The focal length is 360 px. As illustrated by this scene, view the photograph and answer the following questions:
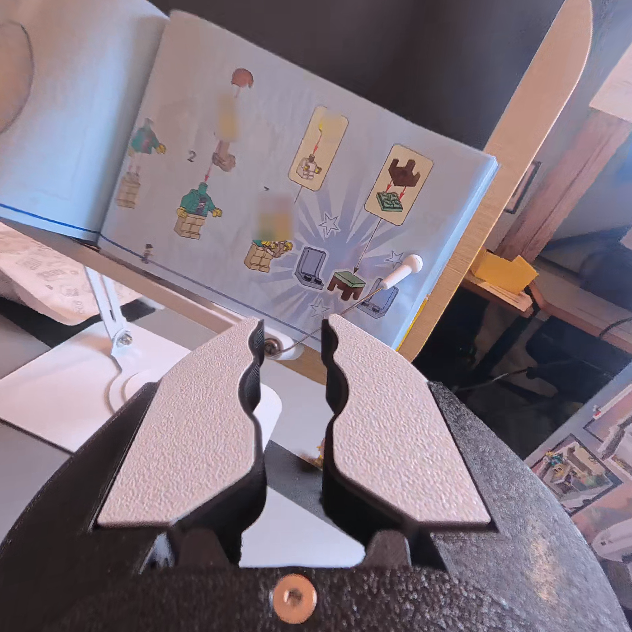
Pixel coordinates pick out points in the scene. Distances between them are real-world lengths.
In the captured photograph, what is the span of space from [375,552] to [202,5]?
0.826 feet

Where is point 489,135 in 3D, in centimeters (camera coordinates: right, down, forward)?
(8.4, -8.7, 19.4)

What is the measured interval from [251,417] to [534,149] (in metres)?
0.20

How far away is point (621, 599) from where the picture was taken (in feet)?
1.03

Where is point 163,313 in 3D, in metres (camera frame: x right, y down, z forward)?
(-0.197, 0.001, 0.456)

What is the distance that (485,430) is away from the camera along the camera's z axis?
82 mm

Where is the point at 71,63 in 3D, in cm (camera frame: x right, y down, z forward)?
(-12.2, -12.4, 18.4)

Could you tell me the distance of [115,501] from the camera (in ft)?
0.20

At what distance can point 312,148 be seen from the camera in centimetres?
19.6

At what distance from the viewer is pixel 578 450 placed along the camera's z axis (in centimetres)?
35.0

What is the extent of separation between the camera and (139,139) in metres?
0.20

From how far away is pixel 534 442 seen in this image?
1.89m

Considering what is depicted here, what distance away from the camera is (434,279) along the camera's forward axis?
0.20 m

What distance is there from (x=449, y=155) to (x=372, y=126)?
4.1 centimetres

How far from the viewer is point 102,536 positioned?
56mm

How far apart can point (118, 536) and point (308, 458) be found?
0.31m

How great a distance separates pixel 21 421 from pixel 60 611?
295mm
